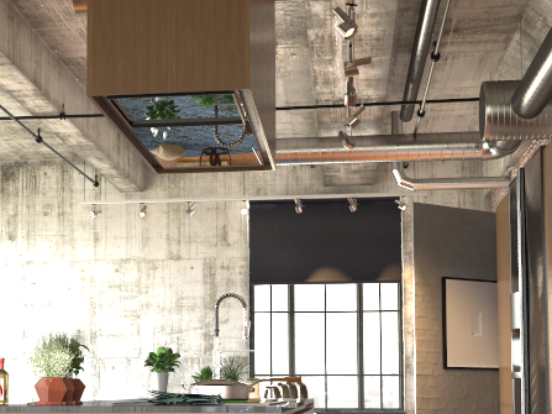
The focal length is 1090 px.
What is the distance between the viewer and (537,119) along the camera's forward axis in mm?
12069

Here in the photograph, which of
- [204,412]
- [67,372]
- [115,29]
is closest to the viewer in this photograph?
[204,412]

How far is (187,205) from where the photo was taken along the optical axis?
18.4m

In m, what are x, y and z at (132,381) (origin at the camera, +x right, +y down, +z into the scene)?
(-2.38, 2.89, 17.94)

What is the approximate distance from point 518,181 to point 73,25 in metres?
5.46

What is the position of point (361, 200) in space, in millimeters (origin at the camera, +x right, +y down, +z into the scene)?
(1370, -86, 18073)

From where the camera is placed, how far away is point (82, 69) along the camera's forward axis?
44.5 ft

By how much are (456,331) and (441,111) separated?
583 centimetres

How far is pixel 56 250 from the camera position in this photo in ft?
60.3

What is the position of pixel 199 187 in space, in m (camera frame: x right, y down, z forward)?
(-1.29, -0.33, 18.41)

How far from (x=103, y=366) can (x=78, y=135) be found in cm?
514

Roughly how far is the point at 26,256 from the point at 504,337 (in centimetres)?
1067

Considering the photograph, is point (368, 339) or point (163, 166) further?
point (368, 339)

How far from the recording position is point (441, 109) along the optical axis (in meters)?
15.9

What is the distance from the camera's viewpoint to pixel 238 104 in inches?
184

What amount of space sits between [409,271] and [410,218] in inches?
34.2

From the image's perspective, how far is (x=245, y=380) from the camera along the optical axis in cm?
1783

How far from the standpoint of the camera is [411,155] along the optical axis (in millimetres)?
13980

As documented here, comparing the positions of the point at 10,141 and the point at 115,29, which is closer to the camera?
the point at 115,29

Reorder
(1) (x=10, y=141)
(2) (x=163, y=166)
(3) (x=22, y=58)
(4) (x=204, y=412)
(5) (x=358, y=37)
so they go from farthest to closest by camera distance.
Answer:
1. (1) (x=10, y=141)
2. (3) (x=22, y=58)
3. (5) (x=358, y=37)
4. (2) (x=163, y=166)
5. (4) (x=204, y=412)

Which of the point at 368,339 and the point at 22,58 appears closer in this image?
the point at 22,58

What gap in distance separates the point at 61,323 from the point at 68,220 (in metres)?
1.75

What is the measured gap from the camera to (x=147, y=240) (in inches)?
721
